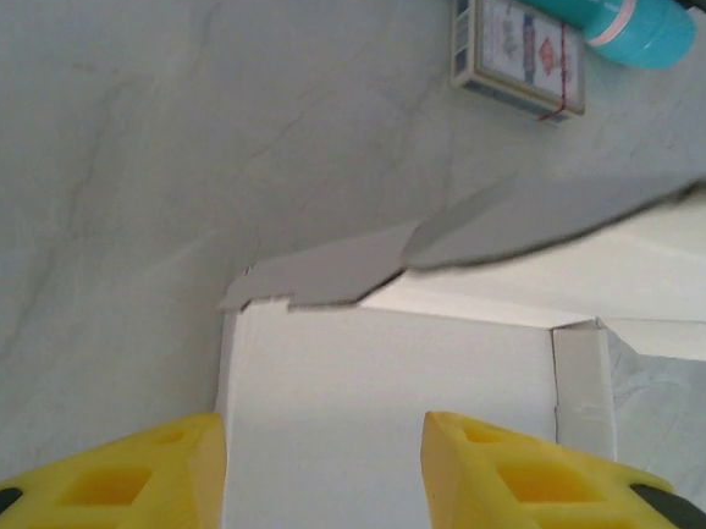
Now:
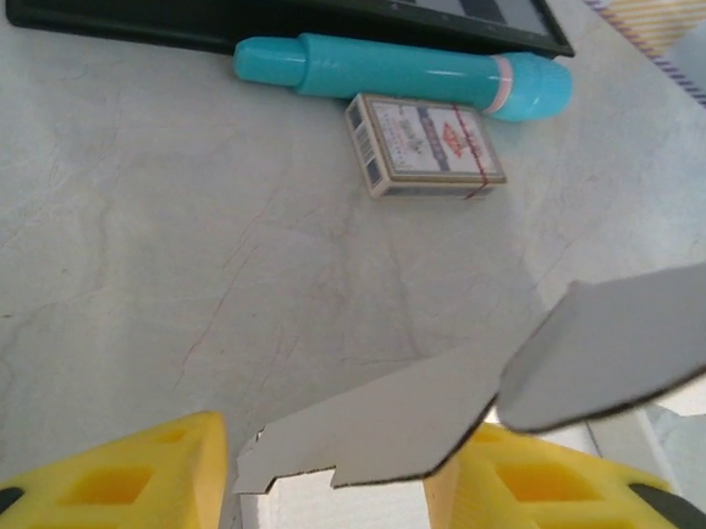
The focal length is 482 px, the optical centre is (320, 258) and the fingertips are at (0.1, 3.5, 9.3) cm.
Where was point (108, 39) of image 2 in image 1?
out of view
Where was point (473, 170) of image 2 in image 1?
[555, 91]
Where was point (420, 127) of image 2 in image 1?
[521, 33]
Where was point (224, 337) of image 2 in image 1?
[283, 155]
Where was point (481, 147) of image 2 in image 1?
[573, 73]
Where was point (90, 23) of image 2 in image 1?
out of view
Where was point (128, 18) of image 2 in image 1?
out of view
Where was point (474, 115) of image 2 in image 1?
[578, 40]
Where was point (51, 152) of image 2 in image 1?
out of view
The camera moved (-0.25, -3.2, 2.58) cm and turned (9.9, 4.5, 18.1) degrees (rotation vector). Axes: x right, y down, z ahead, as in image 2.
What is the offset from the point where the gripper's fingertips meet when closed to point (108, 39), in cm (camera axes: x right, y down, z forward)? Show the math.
Match in image 1: out of view, so can't triangulate
Depth by eye ≈ 24.1 cm
Right of the camera ≈ -10.8 cm
Down from the camera ≈ -11.1 cm
Offset = (right, down, depth) - fingertips = (-10.8, -11.1, 24.1) - (0.1, 3.5, 9.3) = (-10.9, -14.6, 14.8) cm
Is that point where the fingertips would close? no
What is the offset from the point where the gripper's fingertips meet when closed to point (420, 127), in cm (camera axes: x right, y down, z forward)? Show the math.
Match in image 1: (521, 33)
Lens distortion: small, but the point shifts too little to triangulate reliably
Depth by eye ≈ 28.1 cm
Right of the camera = (x - centre x) × depth / focal length = (420 - 320) × 28.1 / 482 = 5.8 cm
Down from the camera = (y - centre y) × depth / focal length = (127 - 258) × 28.1 / 482 = -7.6 cm
Offset = (right, down, depth) - fingertips = (5.8, -7.6, 28.1) - (0.1, 3.5, 9.3) = (5.7, -11.1, 18.8) cm
Is that point where the fingertips would close? no
